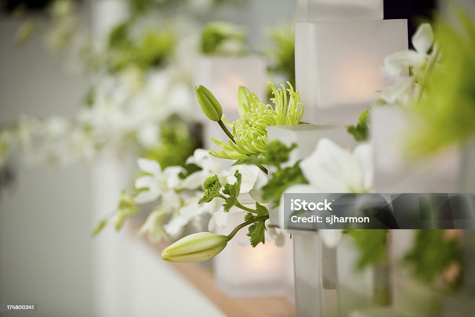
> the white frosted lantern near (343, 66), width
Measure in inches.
5.5 inches
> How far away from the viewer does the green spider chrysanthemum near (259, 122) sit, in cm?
95.8 centimetres
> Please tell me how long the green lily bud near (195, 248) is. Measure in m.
0.087 metres
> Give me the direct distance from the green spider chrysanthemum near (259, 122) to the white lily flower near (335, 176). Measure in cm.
17.6 centimetres
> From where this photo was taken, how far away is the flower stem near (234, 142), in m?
0.960 metres
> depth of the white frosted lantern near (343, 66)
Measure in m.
0.916 metres
